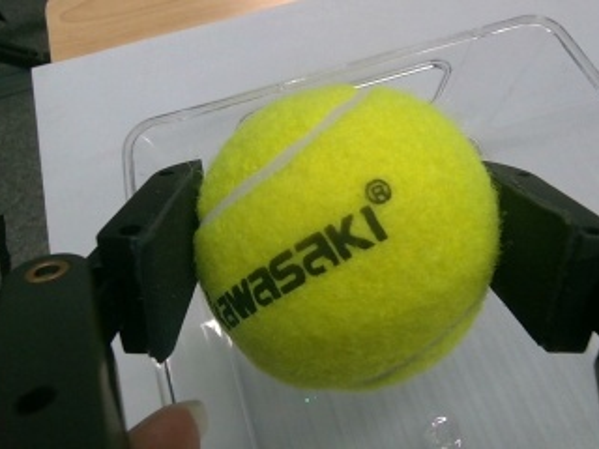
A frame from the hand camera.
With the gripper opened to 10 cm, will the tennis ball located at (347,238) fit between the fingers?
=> yes
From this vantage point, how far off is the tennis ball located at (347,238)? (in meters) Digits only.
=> 0.077
